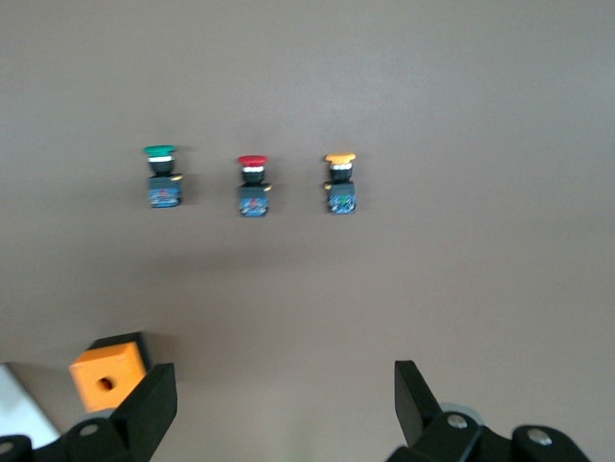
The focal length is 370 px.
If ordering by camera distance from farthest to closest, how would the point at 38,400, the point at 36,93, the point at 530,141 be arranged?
1. the point at 38,400
2. the point at 530,141
3. the point at 36,93

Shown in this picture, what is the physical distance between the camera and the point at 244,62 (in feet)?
1.54

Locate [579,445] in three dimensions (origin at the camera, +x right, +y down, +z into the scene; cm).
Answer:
(47.8, 37.6, 65.3)

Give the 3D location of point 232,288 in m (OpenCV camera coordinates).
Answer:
(-0.114, 0.082, 0.545)

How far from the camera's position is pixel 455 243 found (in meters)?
0.55

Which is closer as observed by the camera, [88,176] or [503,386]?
[88,176]

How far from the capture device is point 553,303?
22.82 inches

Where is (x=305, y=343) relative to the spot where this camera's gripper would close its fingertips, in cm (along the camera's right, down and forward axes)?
(0.4, 11.1, 41.0)

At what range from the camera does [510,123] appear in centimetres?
50.6

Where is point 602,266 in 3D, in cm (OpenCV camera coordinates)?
(45.0, 5.2, 56.7)

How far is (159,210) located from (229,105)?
172 mm

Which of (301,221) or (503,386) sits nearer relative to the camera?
(301,221)

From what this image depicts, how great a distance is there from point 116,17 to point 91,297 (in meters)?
0.38

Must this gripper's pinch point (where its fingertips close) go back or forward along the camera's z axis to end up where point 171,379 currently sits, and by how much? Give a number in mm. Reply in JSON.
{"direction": "back", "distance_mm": 18}

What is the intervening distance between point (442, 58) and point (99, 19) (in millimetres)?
432

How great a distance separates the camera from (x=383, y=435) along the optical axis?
2.052ft

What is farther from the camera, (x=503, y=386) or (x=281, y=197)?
(x=503, y=386)

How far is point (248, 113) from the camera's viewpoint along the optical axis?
0.49 metres

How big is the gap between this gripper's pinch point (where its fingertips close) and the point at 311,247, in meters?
0.38

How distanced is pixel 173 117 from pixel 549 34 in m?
0.50

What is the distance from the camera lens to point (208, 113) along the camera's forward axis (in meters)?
0.48

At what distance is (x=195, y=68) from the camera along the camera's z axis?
1.538ft

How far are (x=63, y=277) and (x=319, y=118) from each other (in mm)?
425

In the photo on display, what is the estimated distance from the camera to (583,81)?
1.630 feet

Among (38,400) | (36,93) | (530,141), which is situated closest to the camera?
(36,93)

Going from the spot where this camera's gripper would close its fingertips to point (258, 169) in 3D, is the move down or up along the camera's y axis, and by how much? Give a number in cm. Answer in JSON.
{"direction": "up", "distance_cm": 14.1}

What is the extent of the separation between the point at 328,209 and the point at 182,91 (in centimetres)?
24.5
